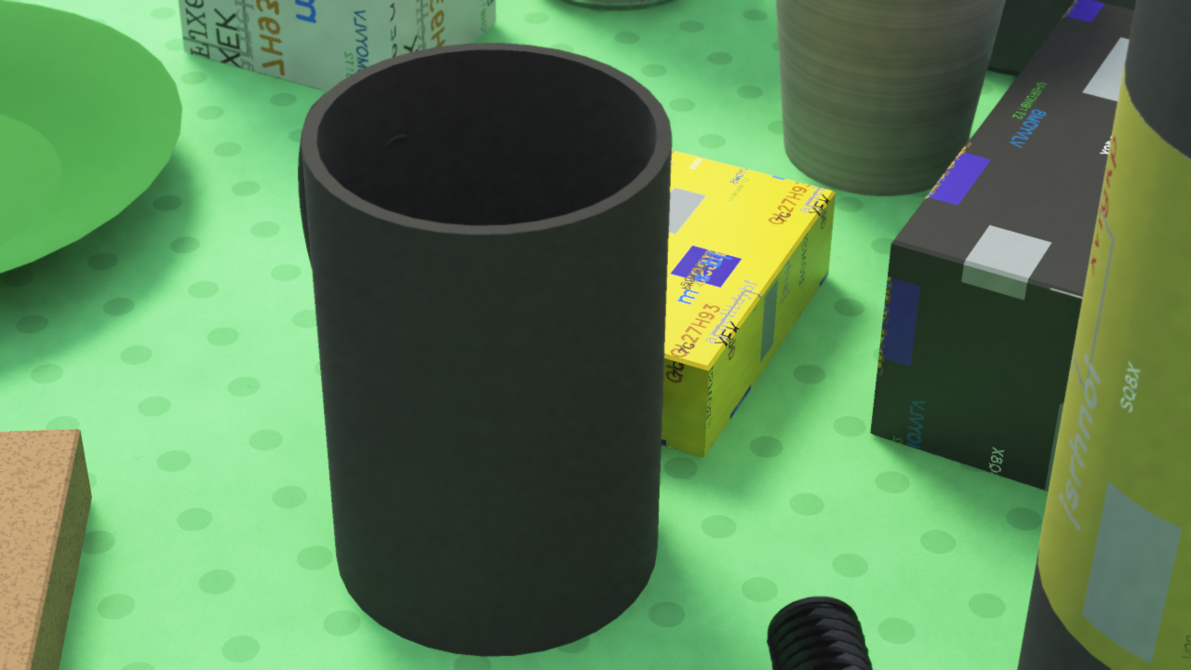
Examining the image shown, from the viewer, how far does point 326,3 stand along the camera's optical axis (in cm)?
63.5

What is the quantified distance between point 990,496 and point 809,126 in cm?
14.4

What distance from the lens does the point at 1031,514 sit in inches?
19.67

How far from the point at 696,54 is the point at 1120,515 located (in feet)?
1.054

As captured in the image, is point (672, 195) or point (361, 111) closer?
point (361, 111)

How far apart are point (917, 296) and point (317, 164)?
0.500 feet

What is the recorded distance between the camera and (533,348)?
0.413 metres

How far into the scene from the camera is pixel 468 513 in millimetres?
436

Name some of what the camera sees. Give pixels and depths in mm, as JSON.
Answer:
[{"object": "mug", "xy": [490, 339], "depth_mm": 410}]

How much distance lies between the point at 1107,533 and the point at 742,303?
0.484ft

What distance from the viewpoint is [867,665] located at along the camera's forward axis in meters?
0.426

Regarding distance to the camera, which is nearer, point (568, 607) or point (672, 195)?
point (568, 607)

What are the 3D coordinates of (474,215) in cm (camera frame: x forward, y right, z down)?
(47.7, -2.7, -2.7)

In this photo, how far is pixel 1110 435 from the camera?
1.251 ft

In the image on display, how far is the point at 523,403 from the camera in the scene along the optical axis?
420 mm

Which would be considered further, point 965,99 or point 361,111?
point 965,99

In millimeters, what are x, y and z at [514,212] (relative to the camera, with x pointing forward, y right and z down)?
(476, -18, -27)

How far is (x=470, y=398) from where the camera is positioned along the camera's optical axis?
0.418 meters
